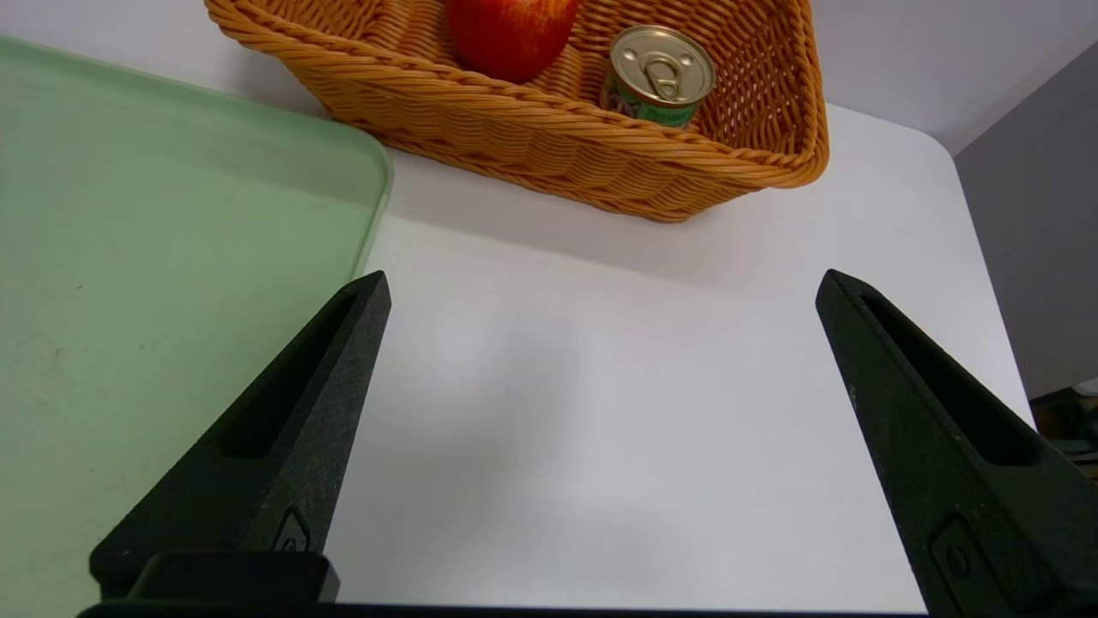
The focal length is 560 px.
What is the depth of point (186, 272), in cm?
26.1
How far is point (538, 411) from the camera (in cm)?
26.9
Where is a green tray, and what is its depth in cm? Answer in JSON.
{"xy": [192, 198], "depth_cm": 27.8}
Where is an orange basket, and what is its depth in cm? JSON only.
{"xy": [524, 153], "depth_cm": 29.7}
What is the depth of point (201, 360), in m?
0.244
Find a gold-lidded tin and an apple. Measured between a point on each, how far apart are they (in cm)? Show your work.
Gold-lidded tin: at (661, 78), depth ≈ 33.2 cm
Apple: at (509, 33), depth ≈ 30.8 cm
Difference across the image ≈ 9.1 cm
Depth difference = 33.2 − 30.8 = 2.4 cm
Total distance = √(difference across the image² + depth difference²) = √(9.1² + 2.4²) = 9.4 cm
